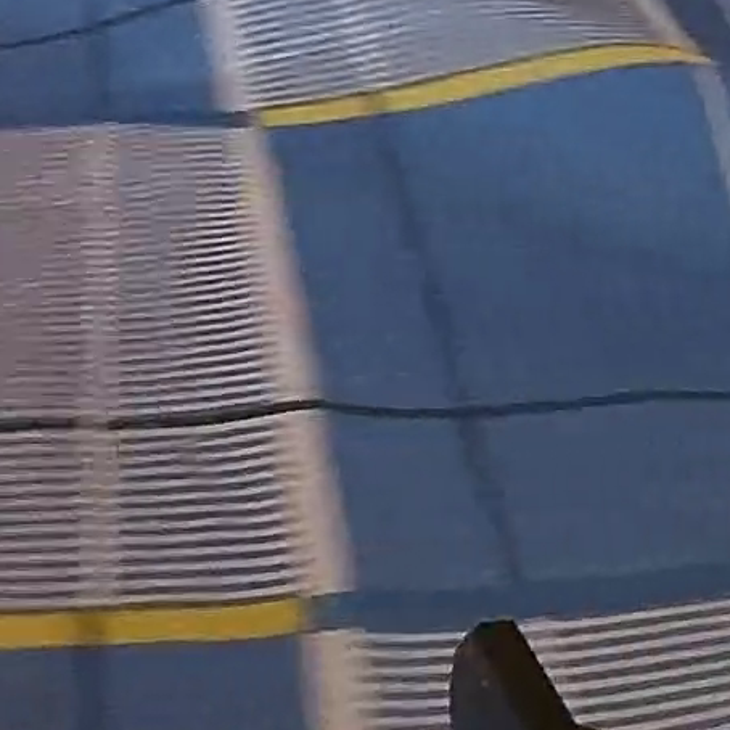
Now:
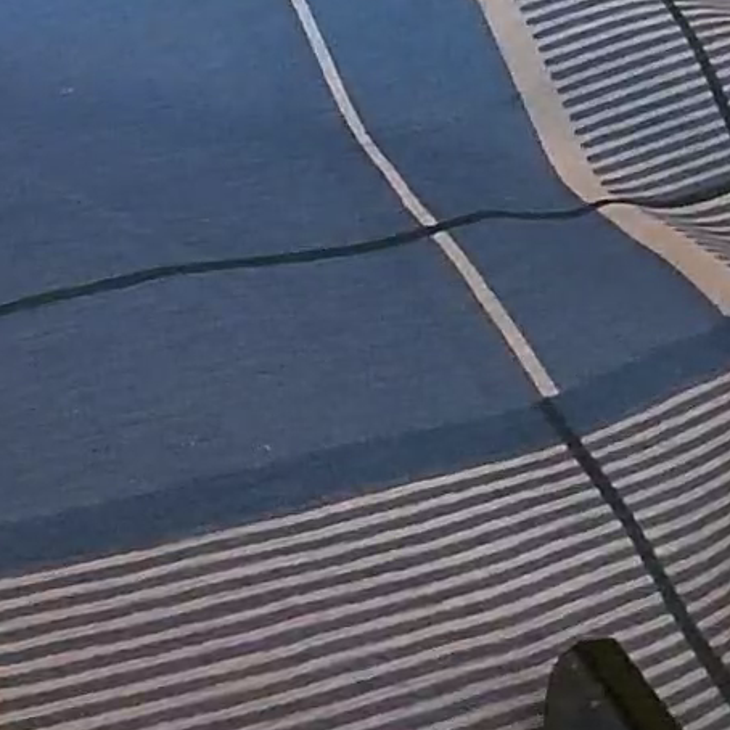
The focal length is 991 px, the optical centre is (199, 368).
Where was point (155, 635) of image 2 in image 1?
[671, 673]
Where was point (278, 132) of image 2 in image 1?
[717, 281]
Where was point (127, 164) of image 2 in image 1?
[611, 290]
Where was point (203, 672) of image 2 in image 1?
[702, 702]
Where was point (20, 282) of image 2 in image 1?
[549, 381]
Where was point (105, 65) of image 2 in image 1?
[583, 193]
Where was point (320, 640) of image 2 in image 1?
out of view
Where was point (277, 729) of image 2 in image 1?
out of view
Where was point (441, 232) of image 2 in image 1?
out of view
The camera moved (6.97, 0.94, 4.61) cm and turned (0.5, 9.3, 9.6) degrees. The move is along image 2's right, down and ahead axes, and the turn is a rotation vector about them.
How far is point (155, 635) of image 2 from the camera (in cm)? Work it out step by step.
In image 1: (671, 673)
Lens distortion: too large to triangulate
Estimated depth ~ 11.8 cm
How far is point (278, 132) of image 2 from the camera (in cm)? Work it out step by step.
In image 1: (717, 281)
Lens distortion: too large to triangulate
Estimated depth ~ 19.2 cm
